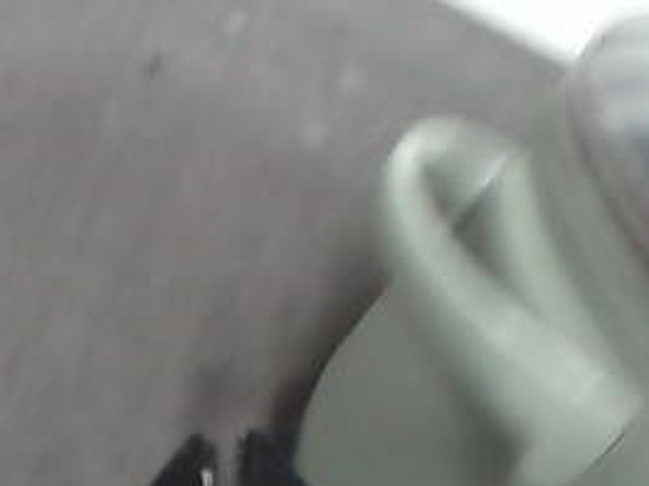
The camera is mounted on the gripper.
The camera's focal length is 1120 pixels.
How far does the spot at (x=544, y=447) lie from the point of view of this shot? (Unit: cm) -> I'd say 19.6 centimeters.
Does the spot at (x=203, y=240) lie beyond 70 centimeters of the camera? -> no
What's the range from the camera to the spot at (x=341, y=428)? (Unit: cm) -> The depth is 27.2 centimeters.
Please compute the straight-line distance between the spot at (x=568, y=428) and the spot at (x=203, y=240). (Unit: cm) -> About 22.3 centimeters.
Quick one: depth of the spot at (x=371, y=65)? (Unit: cm) -> Maybe 60.5 centimeters.
How far away from the viewer does the spot at (x=568, y=428) sit? (Unit: cm) -> It's roughly 19.3 centimeters from the lens.
How far from the camera would you say the spot at (x=408, y=420) is? (Unit: cm) -> Maybe 24.3 centimeters.
